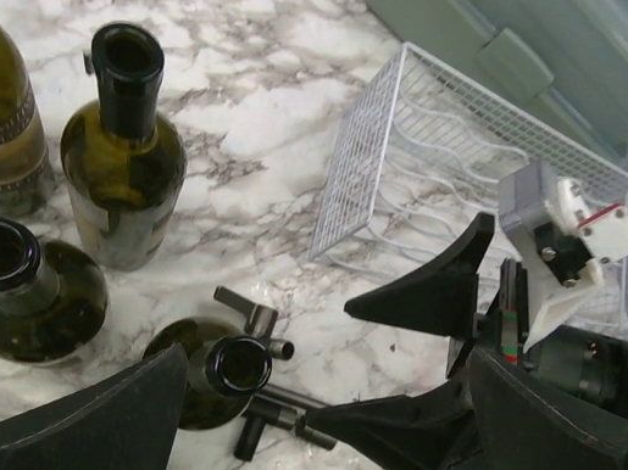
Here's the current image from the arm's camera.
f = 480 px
Measured left/right from the fingertips, the olive-green wine bottle @ (x=121, y=151) sits 5 inches left.
Relative to the camera, the dark green wine bottle @ (x=32, y=295) sits at a depth of 8 inches.
With respect to the gripper tips, the lateral displacement of the dark green wine bottle @ (x=32, y=295) is 5 inches left.
By my estimate, the olive-green wine bottle @ (x=121, y=151) is 11 inches from the camera.
